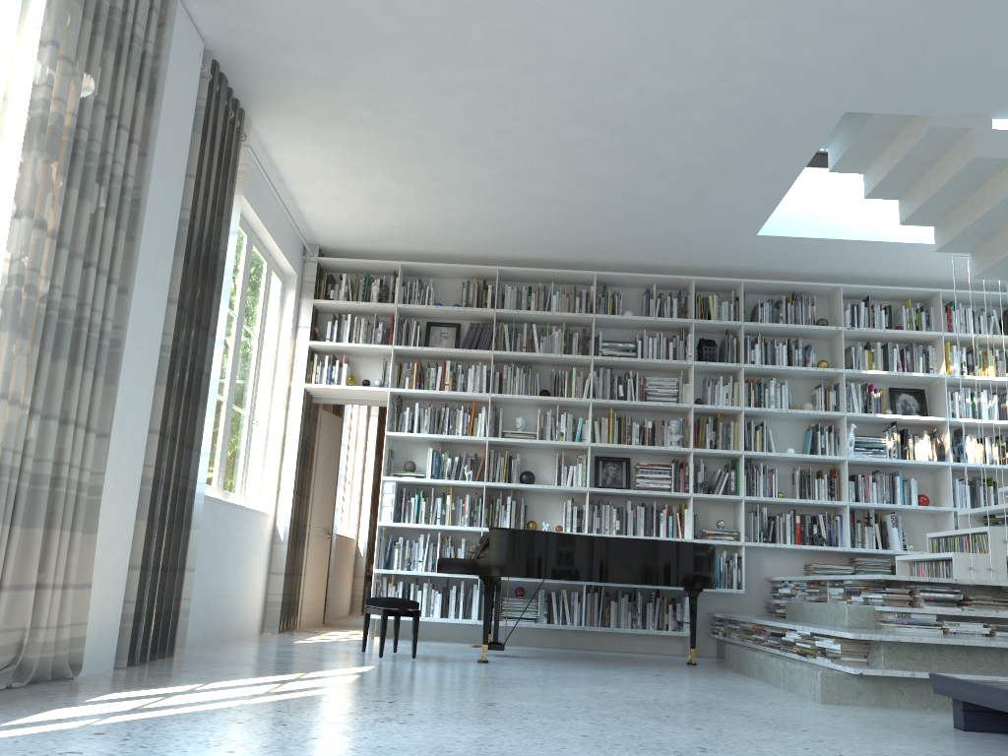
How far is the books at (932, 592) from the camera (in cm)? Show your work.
Opposite edges: (911, 592), (960, 592)
Real span: about 28.7 cm
Apparent span = 960 - 911 = 49 px
Focal length: about 870 px
Depth = focal length * real span / apparent span = 870 * 28.7 / 49 = 509.6 cm
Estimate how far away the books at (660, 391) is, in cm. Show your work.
Opposite edges: (645, 392), (678, 390)
Real span: about 27.8 cm
Apparent span = sqrt((678 - 645)^2 + (392 - 390)^2) = 33 px
Depth = focal length * real span / apparent span = 870 * 27.8 / 33 = 732.9 cm
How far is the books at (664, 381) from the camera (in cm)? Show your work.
Opposite edges: (646, 381), (678, 381)
Real span: about 28.0 cm
Apparent span = 678 - 646 = 32 px
Depth = focal length * real span / apparent span = 870 * 28.0 / 32 = 761.2 cm
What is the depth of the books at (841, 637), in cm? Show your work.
Opposite edges: (812, 635), (868, 642)
Real span: about 29.4 cm
Apparent span = sqrt((868 - 812)^2 + (642 - 635)^2) = 56 px
Depth = focal length * real span / apparent span = 870 * 29.4 / 56 = 456.8 cm
